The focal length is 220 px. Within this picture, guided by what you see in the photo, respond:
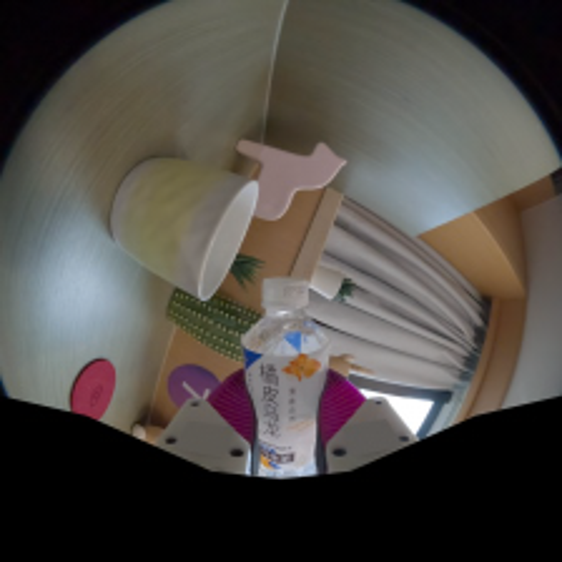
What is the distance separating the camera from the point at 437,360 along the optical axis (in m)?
0.824

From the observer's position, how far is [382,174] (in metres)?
0.331

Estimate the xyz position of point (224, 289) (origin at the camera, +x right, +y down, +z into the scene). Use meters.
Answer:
(-0.105, 0.017, 0.394)

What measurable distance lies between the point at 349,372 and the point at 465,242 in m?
0.781

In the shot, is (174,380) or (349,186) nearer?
(174,380)

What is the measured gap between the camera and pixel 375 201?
1.372ft

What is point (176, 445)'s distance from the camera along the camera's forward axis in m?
0.060

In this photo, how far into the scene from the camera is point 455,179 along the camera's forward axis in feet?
0.773

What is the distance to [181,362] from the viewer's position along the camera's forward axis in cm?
36.7

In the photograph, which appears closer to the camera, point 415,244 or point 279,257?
point 279,257

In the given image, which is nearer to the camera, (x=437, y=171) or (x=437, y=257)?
(x=437, y=171)

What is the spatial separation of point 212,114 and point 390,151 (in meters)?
0.267

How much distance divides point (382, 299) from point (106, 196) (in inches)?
31.68

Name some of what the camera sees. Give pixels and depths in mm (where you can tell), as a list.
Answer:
- clear plastic water bottle (289,372)
- pale yellow-green cup (181,217): 108 mm

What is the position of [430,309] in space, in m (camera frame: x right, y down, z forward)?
(0.643, 0.128, 0.784)

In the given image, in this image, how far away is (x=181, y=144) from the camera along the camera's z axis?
6.01 inches

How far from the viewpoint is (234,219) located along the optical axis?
182 mm

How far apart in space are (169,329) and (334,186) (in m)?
0.435
